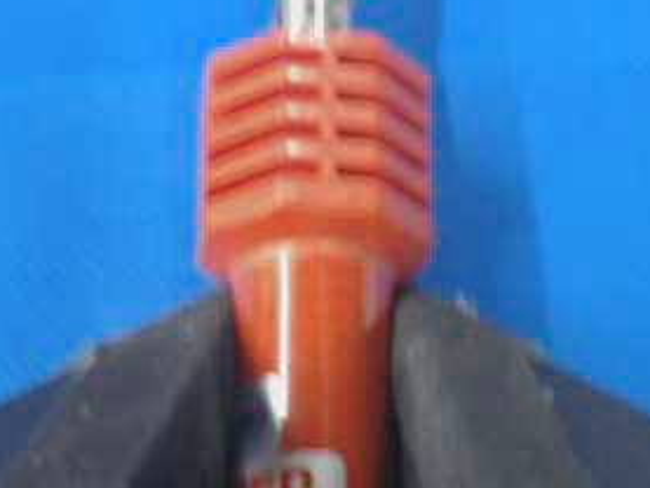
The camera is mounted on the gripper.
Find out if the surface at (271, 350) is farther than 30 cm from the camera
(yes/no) No
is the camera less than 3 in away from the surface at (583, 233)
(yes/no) No
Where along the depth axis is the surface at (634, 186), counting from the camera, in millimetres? Approx. 162 mm
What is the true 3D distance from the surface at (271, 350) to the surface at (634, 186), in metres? Approx. 0.044 m
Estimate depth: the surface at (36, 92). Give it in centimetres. Approx. 17.1 cm
